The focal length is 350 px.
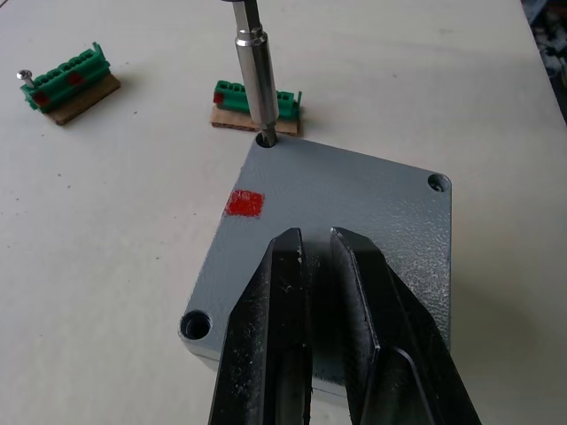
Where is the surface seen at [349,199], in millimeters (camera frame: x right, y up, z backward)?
(21, 4, -110)

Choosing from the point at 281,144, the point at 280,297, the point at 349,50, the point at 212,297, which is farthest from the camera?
the point at 349,50

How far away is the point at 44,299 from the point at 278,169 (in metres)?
0.114

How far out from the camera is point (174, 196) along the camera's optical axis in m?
0.175

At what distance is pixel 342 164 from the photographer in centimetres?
11.7

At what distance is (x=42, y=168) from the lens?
6.95 inches

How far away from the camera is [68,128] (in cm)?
19.1

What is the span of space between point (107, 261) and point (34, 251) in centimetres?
3.3

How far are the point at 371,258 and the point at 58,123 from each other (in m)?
0.191

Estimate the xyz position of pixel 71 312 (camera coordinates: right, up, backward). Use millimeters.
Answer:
(-88, -42, -142)

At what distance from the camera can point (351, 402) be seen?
7.1 cm

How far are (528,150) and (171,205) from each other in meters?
0.213

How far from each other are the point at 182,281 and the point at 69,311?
4.6 centimetres

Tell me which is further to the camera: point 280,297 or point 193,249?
point 193,249

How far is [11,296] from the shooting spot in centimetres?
14.3

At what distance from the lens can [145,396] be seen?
0.130 meters

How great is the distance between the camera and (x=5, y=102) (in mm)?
196

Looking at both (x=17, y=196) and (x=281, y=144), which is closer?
(x=281, y=144)

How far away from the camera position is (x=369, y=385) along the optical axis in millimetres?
62

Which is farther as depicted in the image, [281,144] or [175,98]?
[175,98]

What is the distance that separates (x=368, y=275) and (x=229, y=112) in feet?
0.510

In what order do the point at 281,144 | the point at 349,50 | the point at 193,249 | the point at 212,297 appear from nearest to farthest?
the point at 212,297 < the point at 281,144 < the point at 193,249 < the point at 349,50

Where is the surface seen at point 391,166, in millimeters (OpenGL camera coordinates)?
(36, 15, -118)
